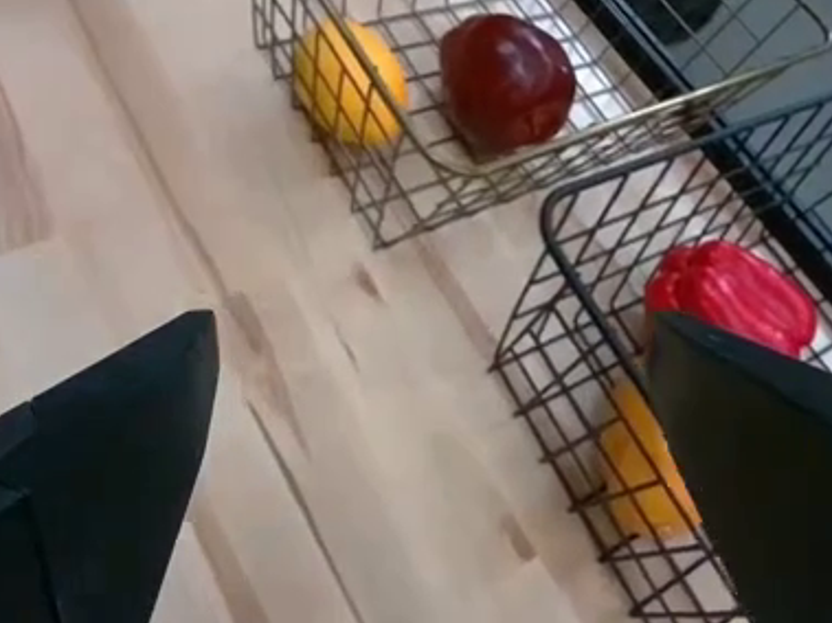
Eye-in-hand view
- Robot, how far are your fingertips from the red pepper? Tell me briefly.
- About 29.3 cm straight-line.
